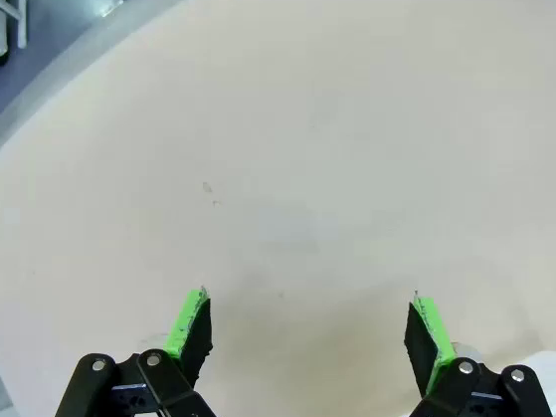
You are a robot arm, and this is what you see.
the point at (87, 56)-the point at (477, 119) closer to camera: the point at (477, 119)
distance camera to the point at (228, 372): 24 cm
the point at (234, 197) camera depth: 25 cm
range to the point at (494, 24): 23 cm
